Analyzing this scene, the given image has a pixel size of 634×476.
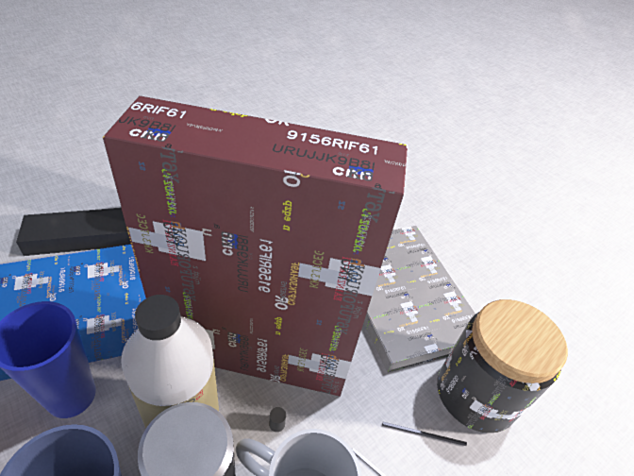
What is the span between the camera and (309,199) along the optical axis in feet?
1.007

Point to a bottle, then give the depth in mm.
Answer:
[168, 360], 335 mm

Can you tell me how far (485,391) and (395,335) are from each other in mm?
119

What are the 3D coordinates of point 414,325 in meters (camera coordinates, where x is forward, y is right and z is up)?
(0.539, 0.111, -0.099)

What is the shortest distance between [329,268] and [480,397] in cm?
20.7

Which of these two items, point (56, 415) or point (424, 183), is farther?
point (424, 183)

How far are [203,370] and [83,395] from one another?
162 mm

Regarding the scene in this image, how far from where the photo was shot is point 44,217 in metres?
0.586

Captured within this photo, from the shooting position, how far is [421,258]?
0.612 meters

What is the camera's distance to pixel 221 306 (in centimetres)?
41.4

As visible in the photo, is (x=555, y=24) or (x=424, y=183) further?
(x=555, y=24)

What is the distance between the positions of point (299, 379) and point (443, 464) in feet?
0.524

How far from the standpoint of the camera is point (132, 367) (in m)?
0.341

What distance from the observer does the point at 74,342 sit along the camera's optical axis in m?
0.384

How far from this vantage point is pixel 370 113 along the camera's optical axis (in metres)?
0.883

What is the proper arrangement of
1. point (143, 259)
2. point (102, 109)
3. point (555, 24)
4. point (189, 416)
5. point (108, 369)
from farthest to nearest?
point (555, 24), point (102, 109), point (108, 369), point (143, 259), point (189, 416)

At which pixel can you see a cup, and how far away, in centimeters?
(36, 345), 42.3 centimeters

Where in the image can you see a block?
(72, 231)

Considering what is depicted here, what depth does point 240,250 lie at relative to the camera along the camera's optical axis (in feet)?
1.166

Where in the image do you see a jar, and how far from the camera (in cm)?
(501, 365), 40.5 cm

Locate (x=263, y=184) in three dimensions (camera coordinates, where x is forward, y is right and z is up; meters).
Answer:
(0.305, -0.035, 0.035)
